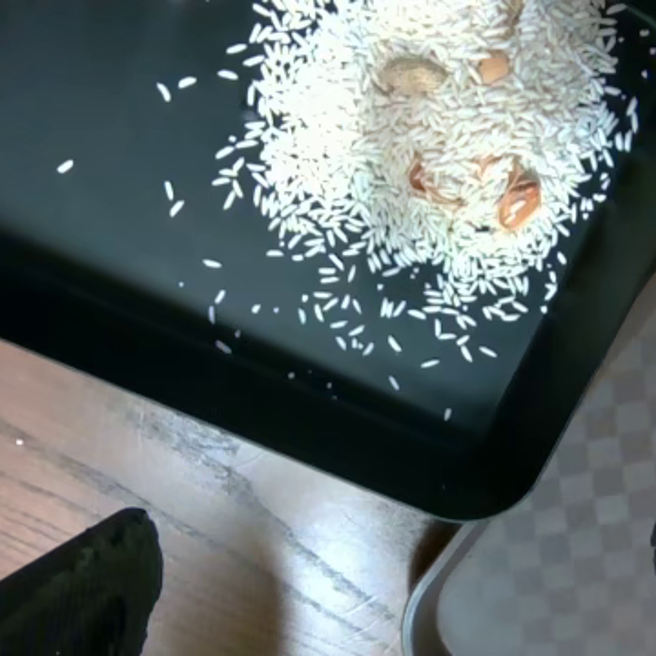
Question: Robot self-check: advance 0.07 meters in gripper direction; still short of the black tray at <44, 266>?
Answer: yes

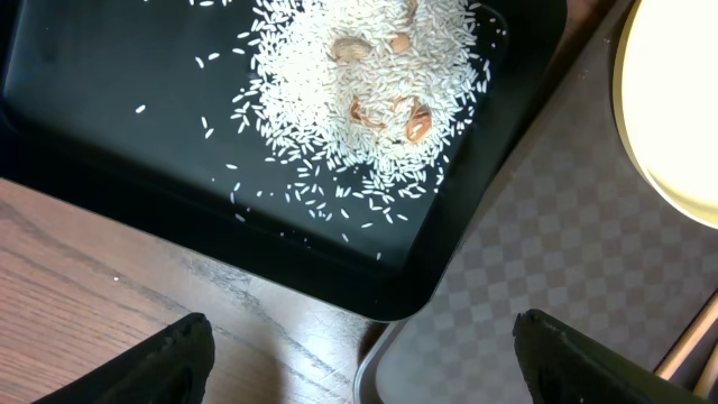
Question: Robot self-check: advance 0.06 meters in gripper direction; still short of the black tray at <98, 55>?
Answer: yes

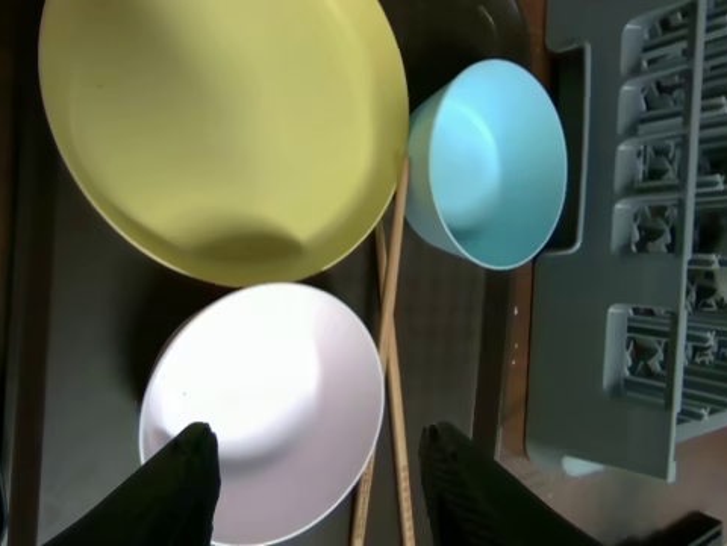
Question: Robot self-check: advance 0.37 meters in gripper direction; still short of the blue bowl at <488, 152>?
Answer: no

